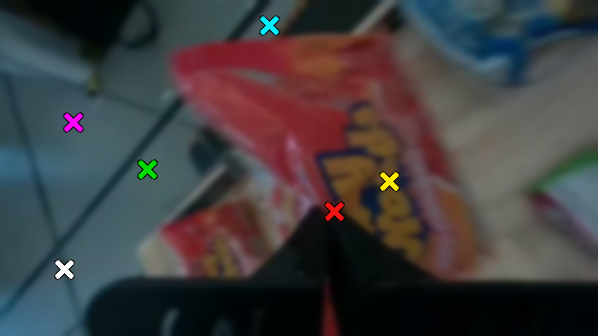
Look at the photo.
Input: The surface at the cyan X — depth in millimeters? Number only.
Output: 1402
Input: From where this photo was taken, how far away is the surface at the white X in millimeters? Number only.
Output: 2034
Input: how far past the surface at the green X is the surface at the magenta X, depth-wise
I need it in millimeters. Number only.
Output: 343
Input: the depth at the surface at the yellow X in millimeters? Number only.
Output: 117
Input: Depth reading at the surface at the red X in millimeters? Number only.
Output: 99
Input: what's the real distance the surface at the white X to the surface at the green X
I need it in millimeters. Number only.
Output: 1063
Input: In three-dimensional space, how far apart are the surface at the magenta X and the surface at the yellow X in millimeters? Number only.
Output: 2513
